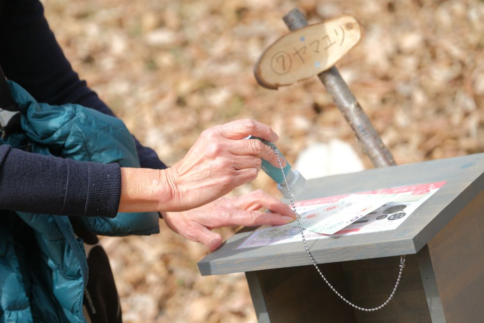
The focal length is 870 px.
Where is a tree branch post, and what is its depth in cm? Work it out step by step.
Location: (348, 103)
Opposite edges: (288, 12), (385, 166)
Span in the image = √((385 − 288)² + (166 − 12)²) = 182 px
Physical span ≈ 23.3 cm
Distance from the camera = focal length × physical span ÷ span in the image = 870 × 23.3 ÷ 182 = 111.4 cm
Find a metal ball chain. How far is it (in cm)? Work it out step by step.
Location: (310, 255)
Opposite edges: (270, 142), (380, 308)
Span in the image = √((380 − 270)² + (308 − 142)²) = 199 px
Physical span ≈ 19.8 cm
Distance from the camera = focal length × physical span ÷ span in the image = 870 × 19.8 ÷ 199 = 86.6 cm
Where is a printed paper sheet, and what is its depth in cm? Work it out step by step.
Location: (347, 215)
Opposite edges: (237, 247), (445, 183)
Span in the image = √((445 − 237)² + (247 − 183)²) = 218 px
Physical span ≈ 21.9 cm
Distance from the camera = focal length × physical span ÷ span in the image = 870 × 21.9 ÷ 218 = 87.4 cm
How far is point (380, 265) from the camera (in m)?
1.009
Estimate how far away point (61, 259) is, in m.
0.876
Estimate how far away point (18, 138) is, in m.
0.895
